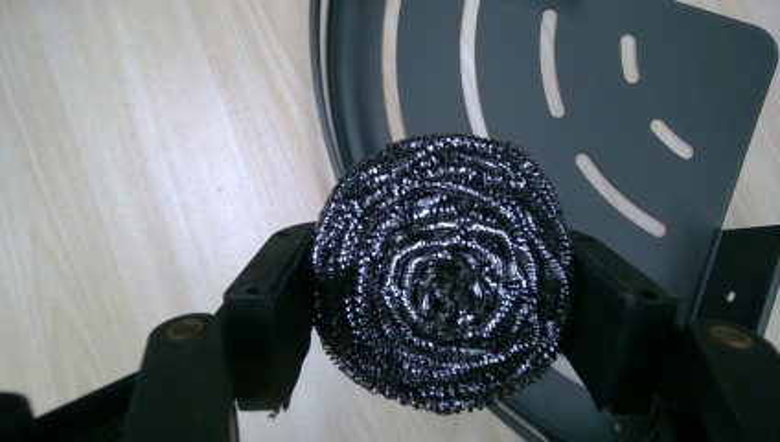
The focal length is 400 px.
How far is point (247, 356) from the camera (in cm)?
6.5
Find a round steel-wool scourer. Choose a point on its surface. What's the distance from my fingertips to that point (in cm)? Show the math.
Where the fingertips would meet: at (420, 244), depth ≈ 11.2 cm
Round steel-wool scourer: at (442, 253), depth ≈ 6.7 cm
Forward = object depth − fingertip depth = 6.7 − 11.2 = -4.5 cm
Right of the fingertips ≈ 0.0 cm
Down from the fingertips ≈ -0.1 cm
Total distance = √(forward² + right² + down²) = √((-4.5)² + 0.0² + (-0.1)²) = 4.5 cm
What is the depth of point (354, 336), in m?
0.07
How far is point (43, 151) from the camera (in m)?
0.21
